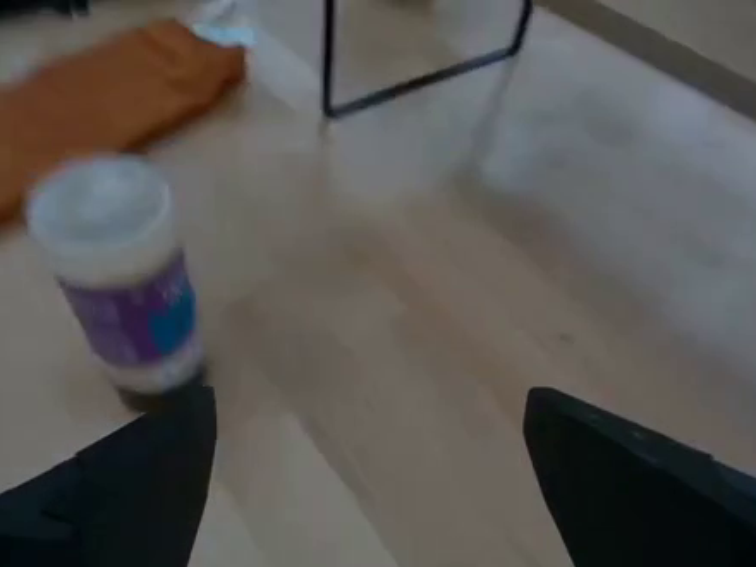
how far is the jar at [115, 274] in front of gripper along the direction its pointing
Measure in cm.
8.2 cm.

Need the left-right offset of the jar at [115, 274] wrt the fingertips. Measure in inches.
3.1 in left.

